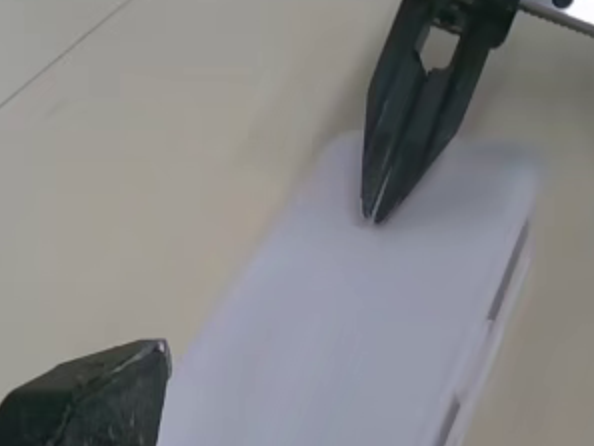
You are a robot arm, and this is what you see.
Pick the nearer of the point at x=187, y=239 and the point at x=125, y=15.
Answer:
the point at x=187, y=239
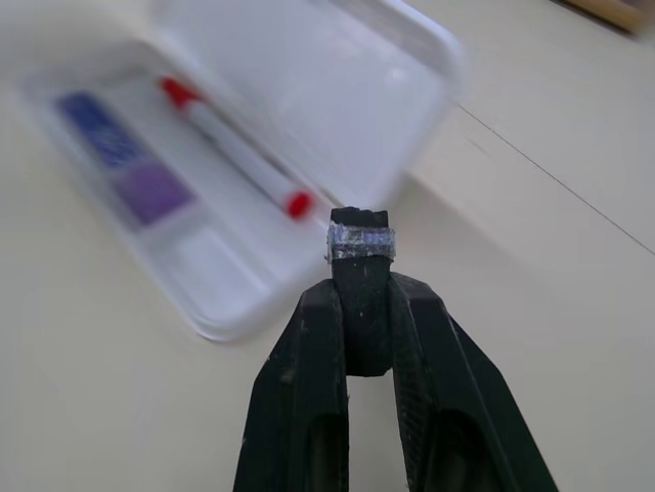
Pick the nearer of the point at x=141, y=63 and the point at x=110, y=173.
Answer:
the point at x=110, y=173
